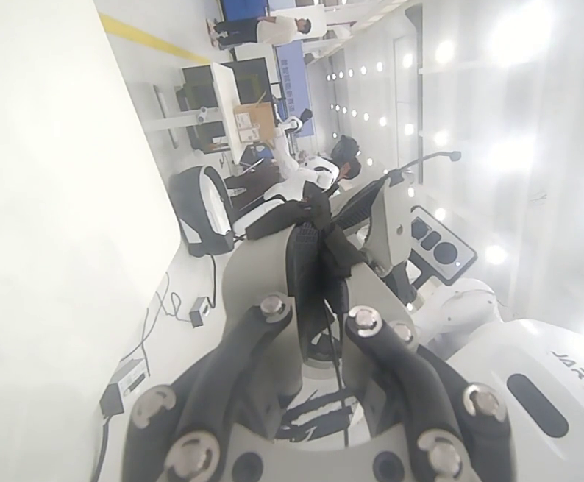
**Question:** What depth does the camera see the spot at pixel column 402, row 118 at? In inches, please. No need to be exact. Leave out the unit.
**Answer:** 254

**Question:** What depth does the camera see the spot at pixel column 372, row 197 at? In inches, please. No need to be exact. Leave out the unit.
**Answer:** 6

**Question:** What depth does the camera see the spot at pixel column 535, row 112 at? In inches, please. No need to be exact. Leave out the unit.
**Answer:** 143

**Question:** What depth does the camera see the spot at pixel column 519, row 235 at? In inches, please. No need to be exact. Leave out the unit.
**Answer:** 164

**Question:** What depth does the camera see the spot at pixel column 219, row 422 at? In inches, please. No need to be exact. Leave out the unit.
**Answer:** 3

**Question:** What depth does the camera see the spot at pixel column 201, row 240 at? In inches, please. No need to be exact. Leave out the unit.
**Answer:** 103

